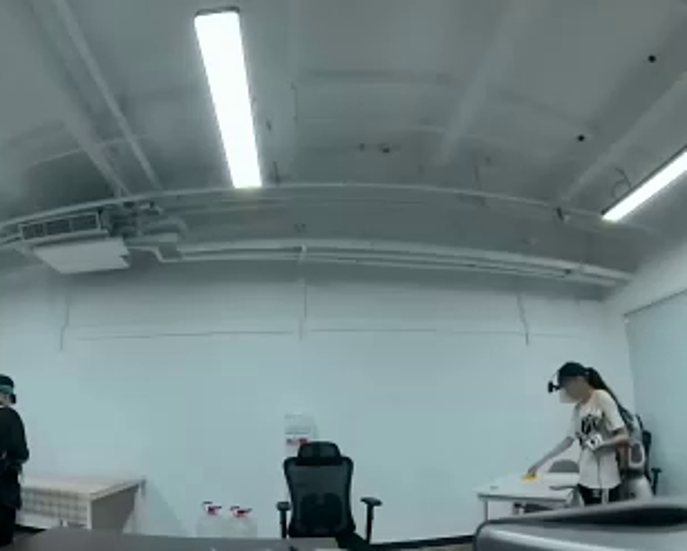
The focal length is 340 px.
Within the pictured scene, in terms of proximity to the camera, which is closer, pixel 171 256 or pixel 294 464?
pixel 294 464

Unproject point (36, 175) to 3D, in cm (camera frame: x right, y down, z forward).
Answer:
(-308.7, -127.9, 280.8)

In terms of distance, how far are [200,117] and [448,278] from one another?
310.3 centimetres

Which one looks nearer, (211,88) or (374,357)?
(211,88)

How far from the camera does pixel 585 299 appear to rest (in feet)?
14.120

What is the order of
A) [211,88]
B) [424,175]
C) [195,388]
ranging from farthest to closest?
[424,175] → [195,388] → [211,88]

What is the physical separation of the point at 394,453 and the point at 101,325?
11.887 feet

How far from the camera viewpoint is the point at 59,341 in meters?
3.180

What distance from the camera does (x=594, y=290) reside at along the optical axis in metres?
4.396

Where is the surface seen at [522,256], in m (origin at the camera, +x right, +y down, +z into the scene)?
(1.919, -0.272, 3.612)

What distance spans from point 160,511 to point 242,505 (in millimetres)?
924

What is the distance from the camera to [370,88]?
10.126 ft

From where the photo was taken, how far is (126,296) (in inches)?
138.52

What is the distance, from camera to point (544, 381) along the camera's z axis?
3.693 meters

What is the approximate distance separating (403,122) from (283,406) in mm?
3101

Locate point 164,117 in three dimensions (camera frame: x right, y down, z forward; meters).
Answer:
(-1.521, -1.498, 2.817)

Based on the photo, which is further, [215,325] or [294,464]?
[215,325]

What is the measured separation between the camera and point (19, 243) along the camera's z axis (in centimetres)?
296.0

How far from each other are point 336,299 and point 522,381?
7.734 feet

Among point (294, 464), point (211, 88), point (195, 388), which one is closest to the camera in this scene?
point (211, 88)

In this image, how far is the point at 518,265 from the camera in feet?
12.273

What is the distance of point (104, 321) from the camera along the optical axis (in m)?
3.358

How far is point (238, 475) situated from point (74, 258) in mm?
2991
